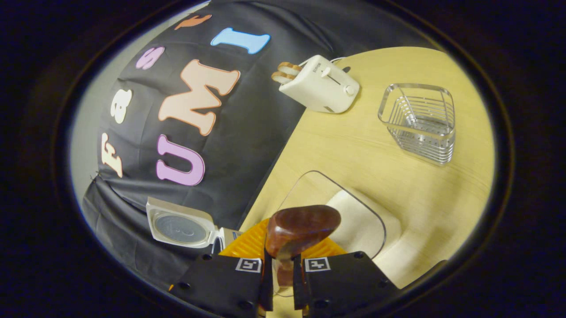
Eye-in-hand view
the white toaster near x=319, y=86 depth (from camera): 275 millimeters
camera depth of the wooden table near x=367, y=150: 260 millimeters
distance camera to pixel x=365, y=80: 310 millimeters
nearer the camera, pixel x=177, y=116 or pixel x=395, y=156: Pixel x=395, y=156
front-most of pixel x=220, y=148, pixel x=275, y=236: Pixel x=275, y=236
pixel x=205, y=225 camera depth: 330 millimeters
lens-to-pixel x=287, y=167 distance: 520 millimeters
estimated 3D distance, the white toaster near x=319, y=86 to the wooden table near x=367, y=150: 197 millimeters
